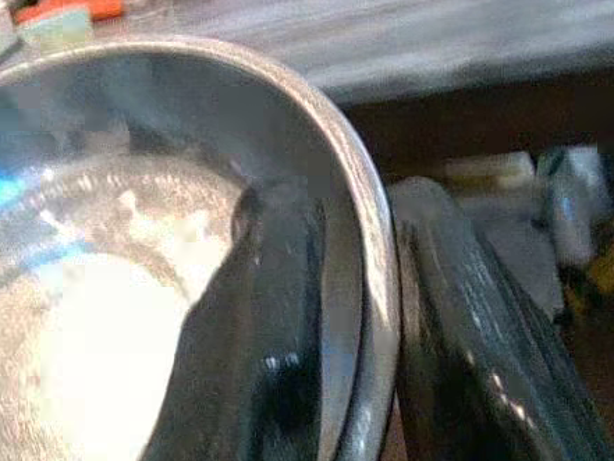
Prompt: Looking at this photo, what's the depth of the point at (x=297, y=116)? (in inches) Tell me briefly.
Response: Its depth is about 4.9 inches.

Prompt: Could you estimate how far the point at (x=229, y=119) is from the camera? (in inches) Tell me briefly.
Response: Roughly 5.9 inches from the viewpoint.

Prompt: Is it the point at (x=120, y=275) or the point at (x=443, y=212) that's closer to the camera? Tell me briefly.
Response: the point at (x=443, y=212)

Prompt: in the picture how much farther away the point at (x=89, y=151) is than the point at (x=195, y=91)
(in inches) Tell me briefly.
Response: My estimate is 0.9 inches.

Prompt: Please report the distance between the lens and the point at (x=42, y=454). (in inches) Tell me briefly.
Response: It's about 5.2 inches away.

